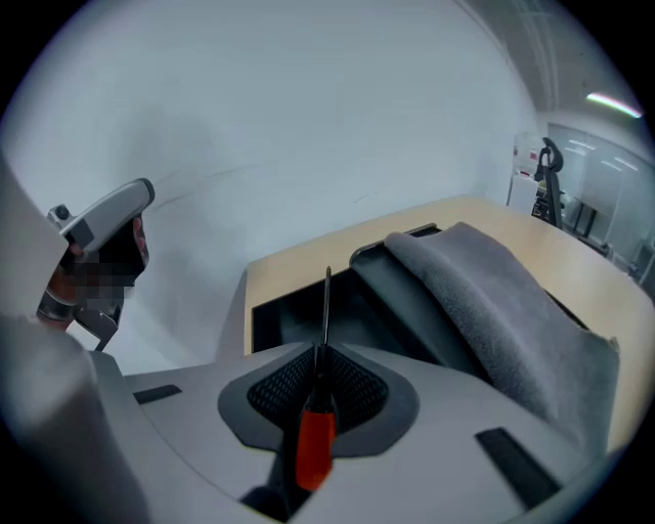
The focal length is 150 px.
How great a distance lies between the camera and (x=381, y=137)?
0.358m

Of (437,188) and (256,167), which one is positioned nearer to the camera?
(256,167)

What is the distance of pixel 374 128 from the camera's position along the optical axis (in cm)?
33.9

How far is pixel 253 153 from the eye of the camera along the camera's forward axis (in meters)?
0.289

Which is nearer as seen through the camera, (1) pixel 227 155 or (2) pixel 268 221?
(1) pixel 227 155

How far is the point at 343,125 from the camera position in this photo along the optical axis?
1.034 feet

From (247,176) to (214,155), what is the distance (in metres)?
0.092

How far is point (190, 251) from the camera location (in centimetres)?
33.6

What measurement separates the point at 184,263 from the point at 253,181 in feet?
0.967

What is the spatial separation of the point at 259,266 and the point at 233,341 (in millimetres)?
388

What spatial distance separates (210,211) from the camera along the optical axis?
0.314m

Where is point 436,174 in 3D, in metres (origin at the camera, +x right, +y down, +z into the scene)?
(0.433, -0.351, 0.484)

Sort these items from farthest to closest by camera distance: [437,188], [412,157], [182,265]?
[437,188] → [412,157] → [182,265]

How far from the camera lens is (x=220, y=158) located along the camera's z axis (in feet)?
0.876

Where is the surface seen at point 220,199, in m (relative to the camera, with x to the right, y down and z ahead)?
(-0.253, -0.154, 0.311)

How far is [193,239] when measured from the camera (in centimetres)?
32.7

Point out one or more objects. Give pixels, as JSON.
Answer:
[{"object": "orange-handled screwdriver", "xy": [315, 445]}, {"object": "desk", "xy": [307, 258]}, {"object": "open drawer", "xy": [297, 307]}]

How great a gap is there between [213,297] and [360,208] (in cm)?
54.0
